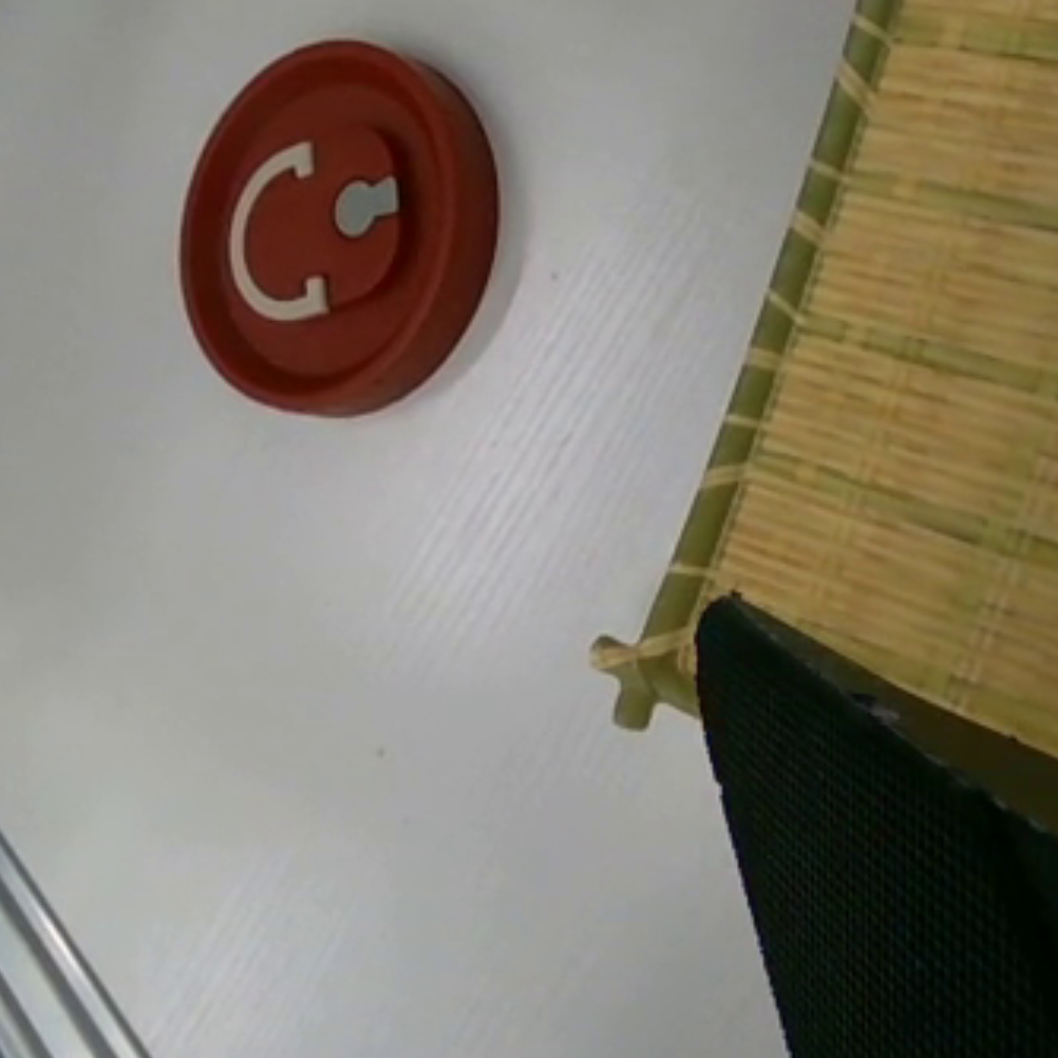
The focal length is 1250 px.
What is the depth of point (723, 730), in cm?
14.4
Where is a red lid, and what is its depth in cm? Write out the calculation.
Pixel: (340, 216)
Edges: (281, 407), (398, 55)
Size in pixels = √((398 - 281)² + (407 - 55)²) = 371 px
Actual size ≈ 11.1 cm
Depth = focal length × actual size / size in pixels = 1250 × 11.1 / 371 = 37.4 cm
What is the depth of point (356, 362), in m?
0.377
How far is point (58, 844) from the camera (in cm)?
47.7
